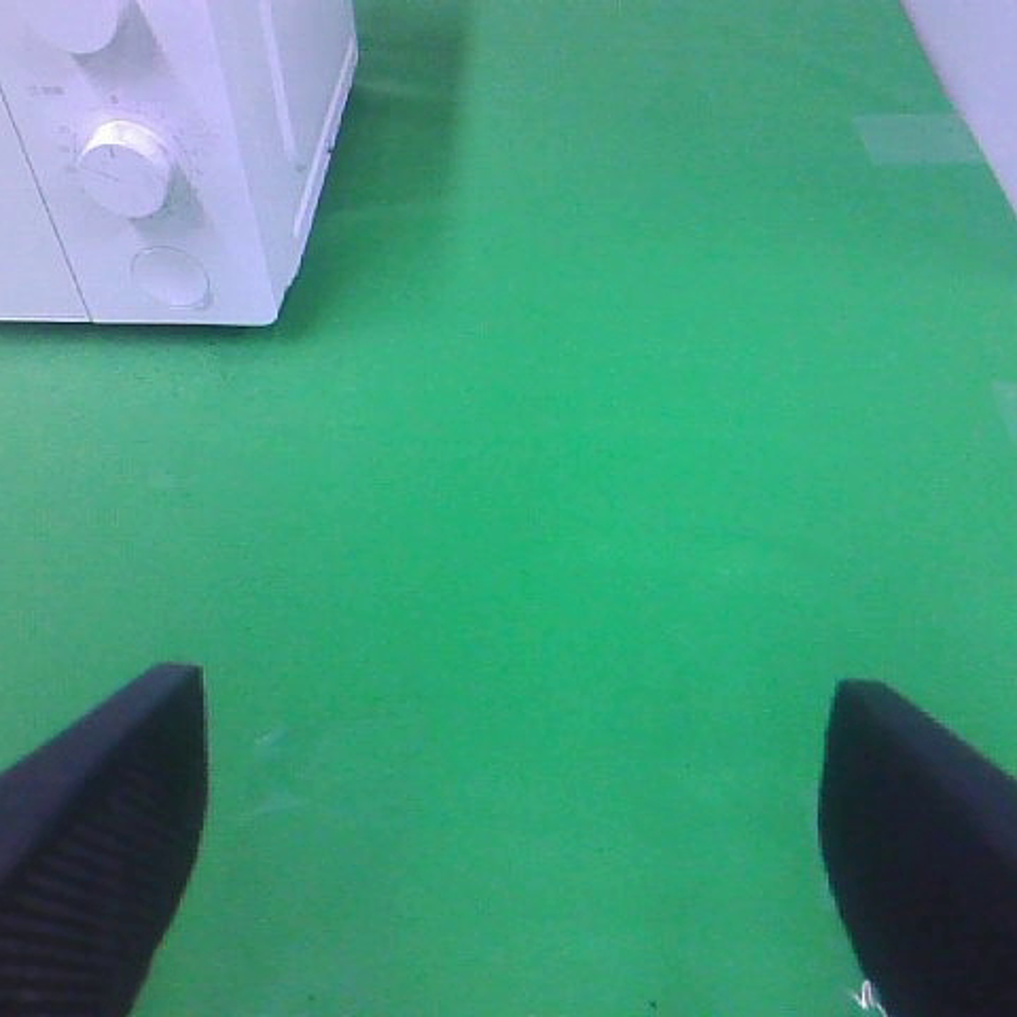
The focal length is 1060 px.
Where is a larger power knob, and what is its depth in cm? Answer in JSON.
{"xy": [128, 170], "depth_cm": 44.9}
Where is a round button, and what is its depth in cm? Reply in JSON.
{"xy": [166, 274], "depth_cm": 50.7}
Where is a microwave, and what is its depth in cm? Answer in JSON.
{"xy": [66, 159], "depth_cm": 46.5}
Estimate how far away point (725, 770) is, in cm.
37.7
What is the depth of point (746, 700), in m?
0.396
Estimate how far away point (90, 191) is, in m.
0.457
